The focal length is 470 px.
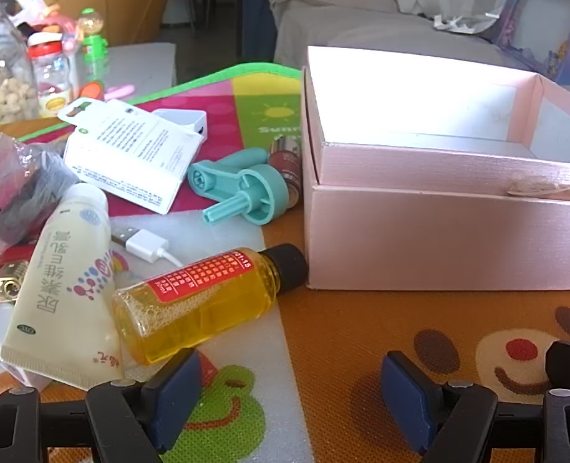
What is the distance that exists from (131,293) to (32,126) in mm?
329

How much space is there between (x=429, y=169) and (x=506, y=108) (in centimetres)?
22.9

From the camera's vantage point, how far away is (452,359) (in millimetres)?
170

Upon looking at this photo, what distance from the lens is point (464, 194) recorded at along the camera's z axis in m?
0.177

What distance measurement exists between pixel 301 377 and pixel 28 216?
0.144 meters

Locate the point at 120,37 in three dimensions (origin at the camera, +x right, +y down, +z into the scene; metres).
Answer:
(-0.723, -0.859, 1.846)

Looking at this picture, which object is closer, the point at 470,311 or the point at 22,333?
the point at 22,333

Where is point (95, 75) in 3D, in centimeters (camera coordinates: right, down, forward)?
(-45.5, -37.9, 101.8)

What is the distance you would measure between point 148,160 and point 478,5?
5.287 feet

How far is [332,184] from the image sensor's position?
177 millimetres

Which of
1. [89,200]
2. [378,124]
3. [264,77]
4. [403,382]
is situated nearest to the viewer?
[403,382]

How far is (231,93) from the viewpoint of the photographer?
1.397 ft

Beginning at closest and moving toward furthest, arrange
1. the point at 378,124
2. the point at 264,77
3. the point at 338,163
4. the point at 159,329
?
1. the point at 159,329
2. the point at 338,163
3. the point at 378,124
4. the point at 264,77

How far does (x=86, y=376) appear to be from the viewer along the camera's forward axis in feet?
0.451

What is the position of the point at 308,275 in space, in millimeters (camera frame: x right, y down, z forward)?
(10, 19, 200)

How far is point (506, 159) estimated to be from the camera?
170mm

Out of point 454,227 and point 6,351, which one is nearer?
point 6,351

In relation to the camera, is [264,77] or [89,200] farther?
[264,77]

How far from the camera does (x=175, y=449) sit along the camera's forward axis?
13.6 cm

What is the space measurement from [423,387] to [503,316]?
4.08 inches

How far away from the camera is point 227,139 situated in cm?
34.4

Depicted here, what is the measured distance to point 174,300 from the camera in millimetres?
155

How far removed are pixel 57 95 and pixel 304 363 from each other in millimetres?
710
